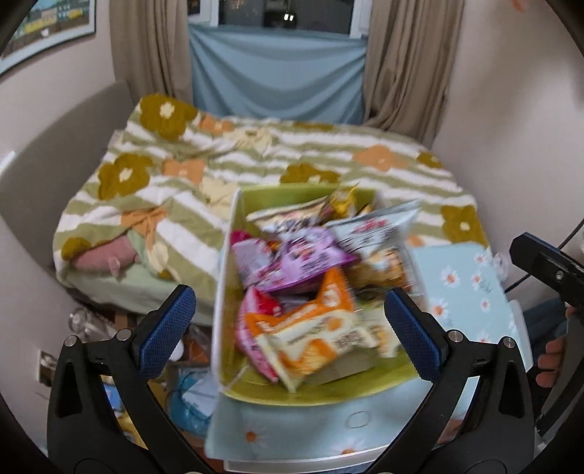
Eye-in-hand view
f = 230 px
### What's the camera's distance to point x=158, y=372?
It's about 63 millimeters away.

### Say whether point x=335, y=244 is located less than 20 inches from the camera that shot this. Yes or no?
yes

